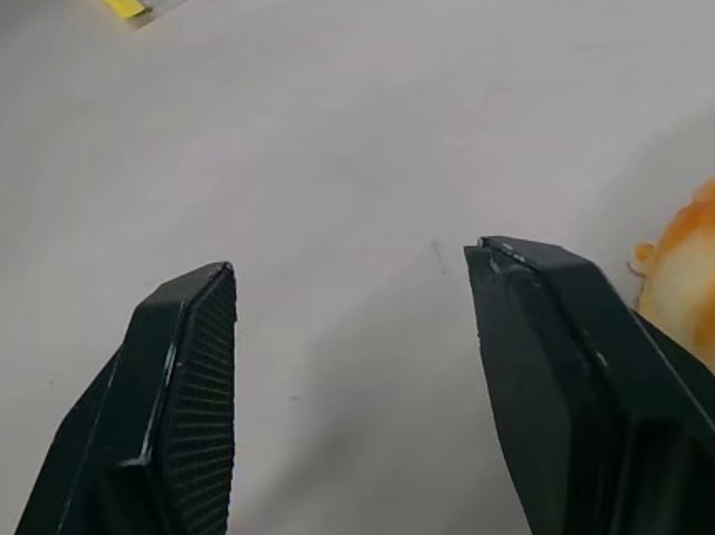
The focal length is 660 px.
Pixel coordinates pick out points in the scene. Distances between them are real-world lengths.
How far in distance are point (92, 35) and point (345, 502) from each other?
0.719ft

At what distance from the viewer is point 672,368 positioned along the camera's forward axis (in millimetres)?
68

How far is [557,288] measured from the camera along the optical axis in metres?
0.075

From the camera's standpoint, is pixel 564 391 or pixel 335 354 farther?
pixel 335 354

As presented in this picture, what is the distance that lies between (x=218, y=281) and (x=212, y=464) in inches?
0.98

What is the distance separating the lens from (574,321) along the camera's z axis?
7.1 cm

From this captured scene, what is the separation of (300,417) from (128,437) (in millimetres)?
69

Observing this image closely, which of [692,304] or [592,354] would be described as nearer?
[592,354]

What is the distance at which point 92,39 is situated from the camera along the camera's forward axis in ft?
0.823

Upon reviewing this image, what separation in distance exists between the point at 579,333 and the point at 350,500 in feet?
0.204

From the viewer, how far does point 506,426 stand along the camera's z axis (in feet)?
0.286

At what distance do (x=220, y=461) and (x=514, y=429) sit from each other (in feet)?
0.119

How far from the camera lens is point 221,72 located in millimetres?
225

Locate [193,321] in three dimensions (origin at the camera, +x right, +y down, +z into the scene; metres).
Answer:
(-0.019, 0.006, 0.076)

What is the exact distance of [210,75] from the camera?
224 mm

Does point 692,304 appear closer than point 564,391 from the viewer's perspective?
No

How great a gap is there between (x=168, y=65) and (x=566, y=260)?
19.3 cm

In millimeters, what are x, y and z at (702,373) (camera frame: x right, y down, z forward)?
(34, 10, 69)

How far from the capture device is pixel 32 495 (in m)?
0.061

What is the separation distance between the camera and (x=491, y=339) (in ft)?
0.303

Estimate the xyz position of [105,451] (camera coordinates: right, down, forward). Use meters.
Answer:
(-0.024, 0.018, 0.062)
